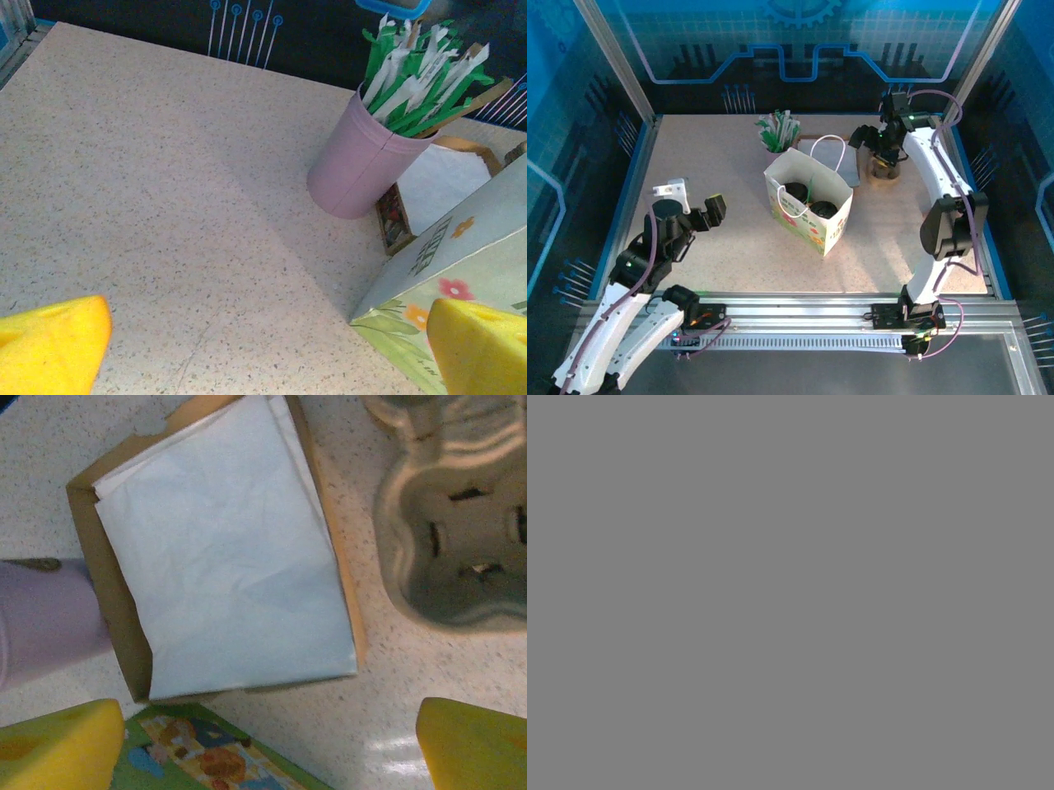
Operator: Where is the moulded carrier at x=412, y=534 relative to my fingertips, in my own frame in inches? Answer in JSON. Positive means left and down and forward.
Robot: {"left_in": -3.1, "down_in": -1.0, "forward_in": 4.1}
